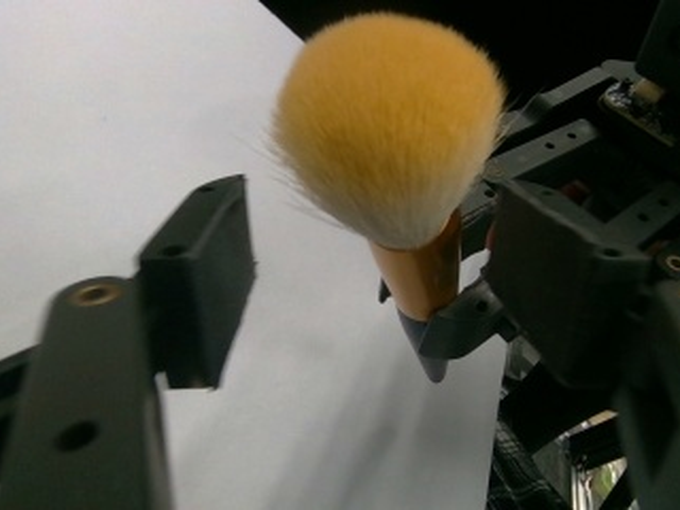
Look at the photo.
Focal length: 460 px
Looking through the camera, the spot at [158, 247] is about 79 mm away.
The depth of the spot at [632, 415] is 74 mm.
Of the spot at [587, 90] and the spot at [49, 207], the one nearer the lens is the spot at [587, 90].
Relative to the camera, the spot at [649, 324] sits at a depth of 73 mm.
